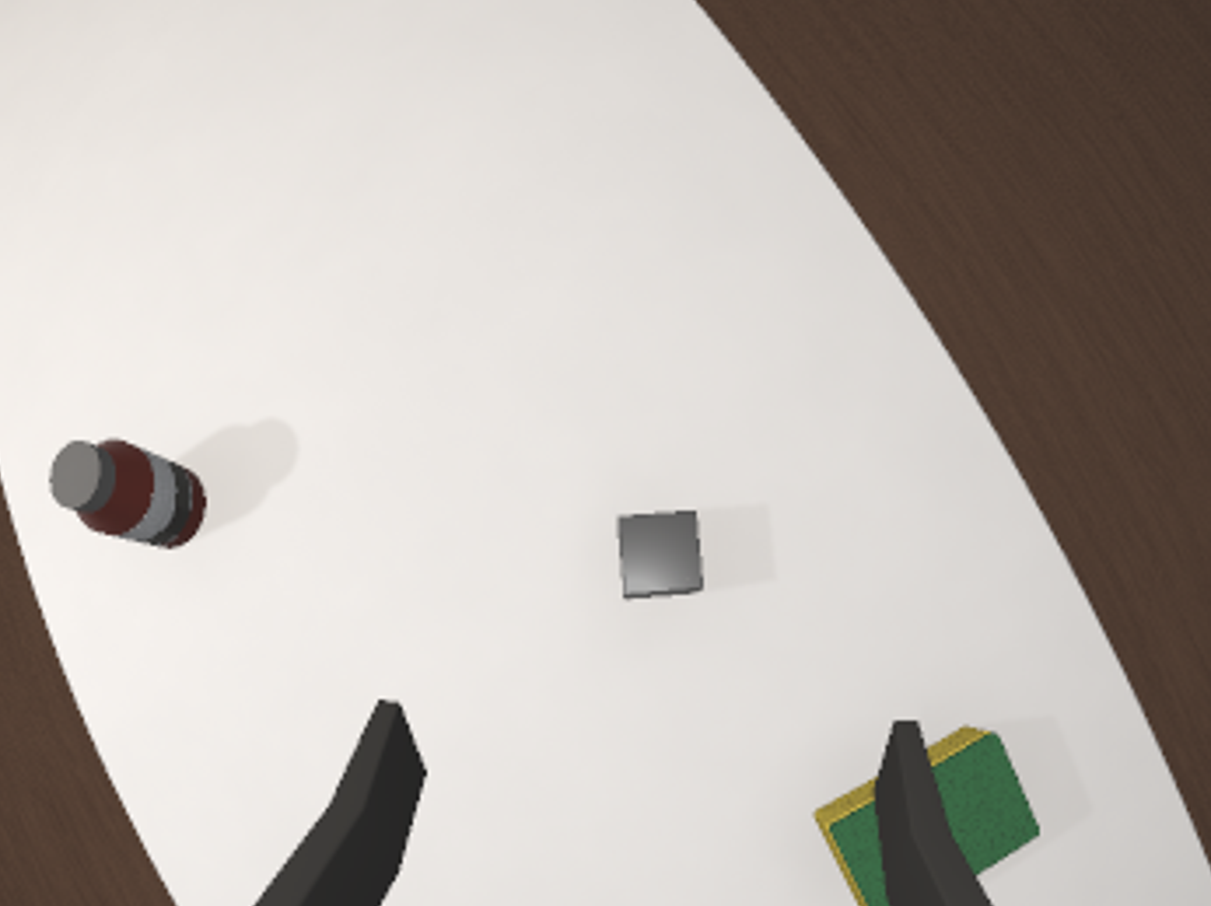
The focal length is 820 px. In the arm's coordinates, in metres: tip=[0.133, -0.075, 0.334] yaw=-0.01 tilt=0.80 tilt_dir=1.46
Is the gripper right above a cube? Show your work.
Cube: pixel (659, 554)
Where the gripper would land, going straight down: (630, 679)
Offset right in the image ≈ 0.010 m
Offset up in the image ≈ 0.057 m
Image right, in the arm's axes = (cos(yaw), sin(yaw)) = (cos(-0.01), sin(-0.01)) = (1.000, -0.010)
Image up, in the arm's axes = (-sin(yaw), cos(yaw)) = (0.010, 1.000)
Move = offset right × image right + offset up × image up = 0.010 × (1.000, -0.010) + 0.057 × (0.010, 1.000) = (0.011, 0.057) m
New position = tip + move = (0.133, -0.075) + (0.011, 0.057) = (0.144, -0.018) m
Distance to move = √(0.011² + 0.057²) = 0.058 m
Lined up (within 0.02 m)? 0.058 ≥ 0.02, so no
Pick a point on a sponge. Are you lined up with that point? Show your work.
Sponge: pixel (971, 806)
Where the gripper would land, going straight down: (630, 679)
Offset right in the image ≈ 0.158 m
Offset up in the image ≈ -0.055 m
Image right, in the arm's axes = (cos(yaw), sin(yaw)) = (cos(-0.01), sin(-0.01)) = (1.000, -0.010)
Image up, in the arm's axes = (-sin(yaw), cos(yaw)) = (0.010, 1.000)
Move = offset right × image right + offset up × image up = 0.158 × (1.000, -0.010) + (-0.055) × (0.010, 1.000) = (0.157, -0.057) m
New position = tip + move = (0.133, -0.075) + (0.157, -0.057) = (0.290, -0.132) m
Distance to move = √(0.157² + (-0.057)²) = 0.167 m
Lined up (within 0.02 m)? 0.167 ≥ 0.02, so no
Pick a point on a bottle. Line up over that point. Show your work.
Bottle: pixel (127, 491)
Where the gripper would land, going straight down: (630, 679)
Offset right in the image ≈ -0.230 m
Offset up in the image ≈ 0.070 m
Image right, in the arm's axes = (cos(yaw), sin(yaw)) = (cos(-0.01), sin(-0.01)) = (1.000, -0.010)
Image up, in the arm's axes = (-sin(yaw), cos(yaw)) = (0.010, 1.000)
Move = offset right × image right + offset up × image up = -0.230 × (1.000, -0.010) + 0.070 × (0.010, 1.000) = (-0.229, 0.072) m
New position = tip + move = (0.133, -0.075) + (-0.229, 0.072) = (-0.096, -0.003) m
Distance to move = √((-0.229)² + 0.072²) = 0.240 m
Lined up to begin with (within 0.02 m)? 0.240 ≥ 0.02, so no
